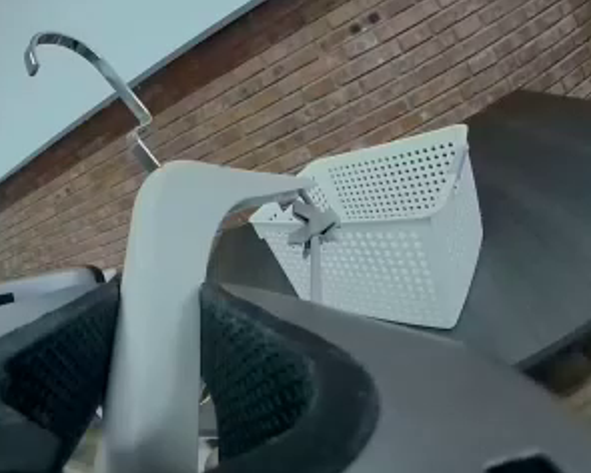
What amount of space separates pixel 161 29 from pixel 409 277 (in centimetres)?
92.6

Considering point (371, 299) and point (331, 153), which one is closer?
point (371, 299)

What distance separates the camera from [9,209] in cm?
123.2

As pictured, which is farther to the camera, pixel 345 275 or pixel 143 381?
pixel 345 275

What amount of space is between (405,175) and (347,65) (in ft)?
1.717

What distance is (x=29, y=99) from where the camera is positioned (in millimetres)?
811

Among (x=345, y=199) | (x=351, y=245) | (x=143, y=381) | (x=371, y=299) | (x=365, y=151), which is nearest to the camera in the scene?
(x=143, y=381)

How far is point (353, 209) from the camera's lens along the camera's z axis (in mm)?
763

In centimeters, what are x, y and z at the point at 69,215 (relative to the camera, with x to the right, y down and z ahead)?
(-108.0, -3.9, 122.4)

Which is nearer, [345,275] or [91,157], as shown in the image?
[345,275]

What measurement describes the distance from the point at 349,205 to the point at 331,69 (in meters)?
0.496

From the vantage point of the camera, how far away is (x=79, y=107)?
84.5 centimetres

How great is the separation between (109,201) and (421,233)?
1238 mm

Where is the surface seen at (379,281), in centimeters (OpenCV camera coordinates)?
(12.7, 6.9, 50.8)

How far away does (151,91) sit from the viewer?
951mm

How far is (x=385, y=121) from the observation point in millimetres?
1035

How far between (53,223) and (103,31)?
1065mm

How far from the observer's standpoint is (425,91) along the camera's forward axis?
991mm

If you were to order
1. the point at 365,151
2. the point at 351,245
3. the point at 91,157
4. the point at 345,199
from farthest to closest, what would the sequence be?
the point at 91,157 → the point at 345,199 → the point at 365,151 → the point at 351,245

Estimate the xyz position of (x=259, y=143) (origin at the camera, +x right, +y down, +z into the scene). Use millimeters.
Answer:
(-115, -324, 1061)

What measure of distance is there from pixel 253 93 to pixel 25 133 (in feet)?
3.327

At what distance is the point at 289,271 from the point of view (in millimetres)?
636

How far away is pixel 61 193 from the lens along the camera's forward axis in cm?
116.7
